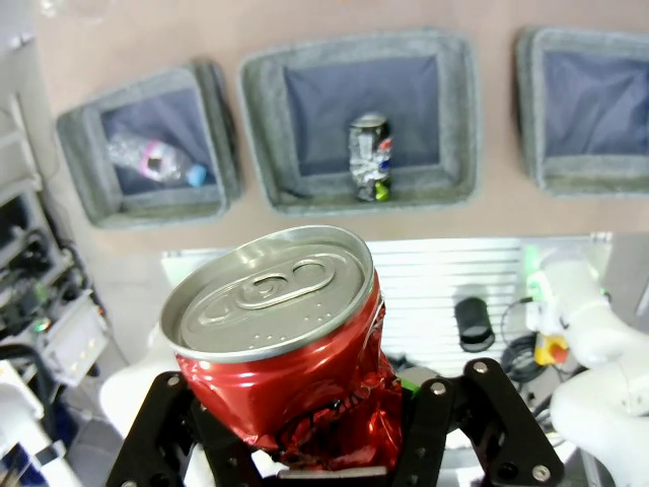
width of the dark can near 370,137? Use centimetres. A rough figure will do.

5 centimetres

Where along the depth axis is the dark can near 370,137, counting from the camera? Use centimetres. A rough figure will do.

45 centimetres

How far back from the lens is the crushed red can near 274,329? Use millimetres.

92 millimetres

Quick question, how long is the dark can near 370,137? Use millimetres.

117 millimetres

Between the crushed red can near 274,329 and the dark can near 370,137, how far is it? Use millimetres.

402 millimetres

